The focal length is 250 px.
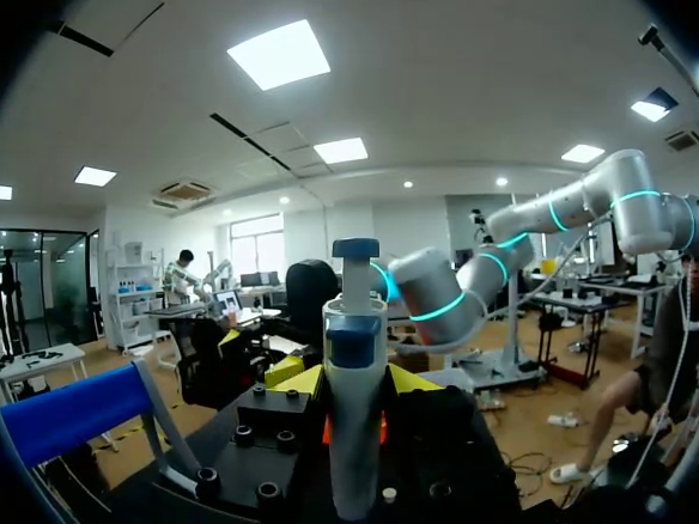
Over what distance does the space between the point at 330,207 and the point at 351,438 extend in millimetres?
5464

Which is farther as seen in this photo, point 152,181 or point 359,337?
point 152,181

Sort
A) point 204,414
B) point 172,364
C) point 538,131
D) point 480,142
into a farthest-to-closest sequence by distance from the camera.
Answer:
point 480,142
point 172,364
point 538,131
point 204,414

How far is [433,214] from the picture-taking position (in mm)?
5157

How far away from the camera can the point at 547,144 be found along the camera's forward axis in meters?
2.395

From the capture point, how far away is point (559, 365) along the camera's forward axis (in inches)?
70.05

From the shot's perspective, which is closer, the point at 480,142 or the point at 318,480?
the point at 318,480

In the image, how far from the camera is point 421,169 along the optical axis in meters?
3.579

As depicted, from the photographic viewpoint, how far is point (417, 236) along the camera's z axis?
5172mm

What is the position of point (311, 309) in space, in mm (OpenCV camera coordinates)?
(-48, 60, 315)

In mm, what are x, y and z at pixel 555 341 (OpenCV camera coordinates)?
(2717, 1019, 2403)

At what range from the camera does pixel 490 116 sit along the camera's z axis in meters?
2.113

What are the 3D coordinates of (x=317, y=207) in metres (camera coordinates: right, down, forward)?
(-0.692, -1.193, 5.453)

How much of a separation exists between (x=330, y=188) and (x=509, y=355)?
368.7cm

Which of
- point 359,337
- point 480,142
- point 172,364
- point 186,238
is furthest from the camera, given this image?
point 186,238

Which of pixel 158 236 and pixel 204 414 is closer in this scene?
pixel 204 414

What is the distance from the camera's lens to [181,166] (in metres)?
2.610

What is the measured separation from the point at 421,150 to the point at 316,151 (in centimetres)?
141.4

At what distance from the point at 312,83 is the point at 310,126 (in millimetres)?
702

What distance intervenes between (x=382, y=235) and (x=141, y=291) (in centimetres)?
481.9

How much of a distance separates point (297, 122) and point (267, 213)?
3445 millimetres

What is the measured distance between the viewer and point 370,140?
9.369 ft

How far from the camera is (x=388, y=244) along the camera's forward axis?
5224mm
